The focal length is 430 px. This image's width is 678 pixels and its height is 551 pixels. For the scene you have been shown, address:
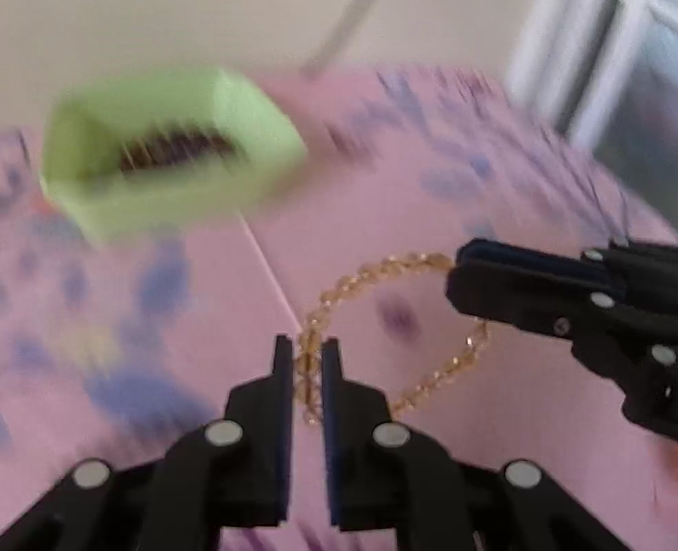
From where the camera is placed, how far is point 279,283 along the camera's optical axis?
252 millimetres

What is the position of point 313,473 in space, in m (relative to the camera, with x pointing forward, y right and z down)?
(0.180, -0.010, 0.091)

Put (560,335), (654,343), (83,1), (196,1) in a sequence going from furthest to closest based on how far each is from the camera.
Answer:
(196,1) → (83,1) → (560,335) → (654,343)

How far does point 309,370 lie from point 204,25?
369mm

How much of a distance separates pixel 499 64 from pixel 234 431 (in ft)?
2.272

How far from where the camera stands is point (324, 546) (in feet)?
0.516

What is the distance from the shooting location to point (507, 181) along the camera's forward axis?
0.390m

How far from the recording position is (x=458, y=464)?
0.072m

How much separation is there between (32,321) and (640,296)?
11.41 inches

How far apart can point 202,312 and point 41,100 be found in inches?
11.18

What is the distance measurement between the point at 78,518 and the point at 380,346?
0.195m

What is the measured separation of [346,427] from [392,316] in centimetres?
16.9

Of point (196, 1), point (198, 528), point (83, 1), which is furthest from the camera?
point (196, 1)

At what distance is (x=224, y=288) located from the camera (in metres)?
0.241

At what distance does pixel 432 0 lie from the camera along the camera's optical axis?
0.446 m

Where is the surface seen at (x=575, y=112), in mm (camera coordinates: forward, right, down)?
(590, 397, -261)

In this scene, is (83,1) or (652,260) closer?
(652,260)

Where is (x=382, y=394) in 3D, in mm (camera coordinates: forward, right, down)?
(96, 10, 28)

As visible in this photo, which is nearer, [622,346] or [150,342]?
[622,346]

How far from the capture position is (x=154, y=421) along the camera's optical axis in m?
0.179

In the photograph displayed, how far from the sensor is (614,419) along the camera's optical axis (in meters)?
0.225

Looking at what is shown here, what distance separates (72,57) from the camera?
11.56 inches
